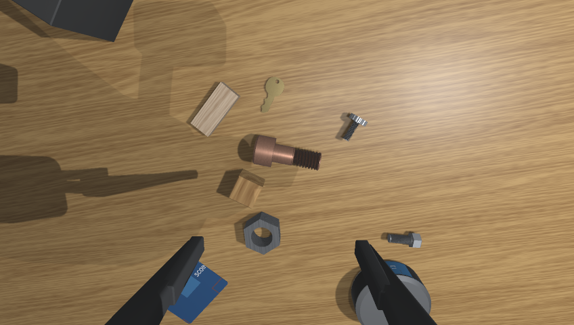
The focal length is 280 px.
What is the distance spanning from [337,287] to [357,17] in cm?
30.7

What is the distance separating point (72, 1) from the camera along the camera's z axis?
0.212m

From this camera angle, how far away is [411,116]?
29.2cm

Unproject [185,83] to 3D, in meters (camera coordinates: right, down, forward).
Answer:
(-0.106, -0.082, 0.290)

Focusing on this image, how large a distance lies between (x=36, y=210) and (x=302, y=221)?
31.9cm

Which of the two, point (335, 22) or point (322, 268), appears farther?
point (322, 268)

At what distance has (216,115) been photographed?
28.5cm

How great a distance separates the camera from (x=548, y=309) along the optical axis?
13.66 inches

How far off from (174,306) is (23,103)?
293 millimetres

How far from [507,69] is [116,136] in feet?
1.361

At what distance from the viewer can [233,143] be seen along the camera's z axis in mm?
304

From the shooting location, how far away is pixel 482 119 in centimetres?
29.0

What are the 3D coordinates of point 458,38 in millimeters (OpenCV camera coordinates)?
(168, -121, 271)

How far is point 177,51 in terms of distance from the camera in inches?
11.09

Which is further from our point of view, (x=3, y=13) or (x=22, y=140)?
(x=22, y=140)

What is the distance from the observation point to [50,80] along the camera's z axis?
293mm

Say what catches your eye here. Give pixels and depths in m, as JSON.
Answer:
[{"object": "key", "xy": [272, 92], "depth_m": 0.286}, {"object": "bolt", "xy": [283, 154], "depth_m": 0.280}, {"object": "block", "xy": [247, 188], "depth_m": 0.288}, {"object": "nut", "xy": [258, 240], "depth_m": 0.323}, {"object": "card", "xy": [197, 293], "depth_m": 0.355}]

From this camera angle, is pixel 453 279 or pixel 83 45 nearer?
pixel 83 45
